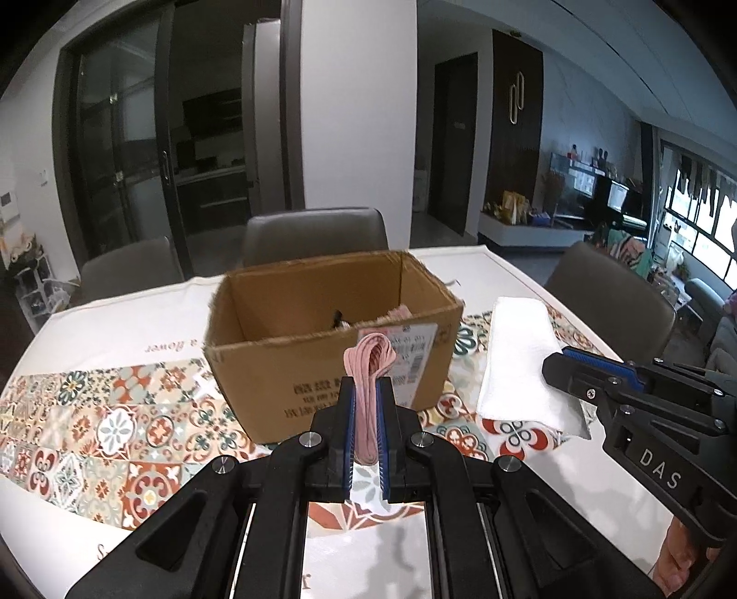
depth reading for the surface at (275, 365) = 9 inches
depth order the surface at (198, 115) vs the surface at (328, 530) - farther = the surface at (198, 115)
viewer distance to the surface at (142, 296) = 22 inches
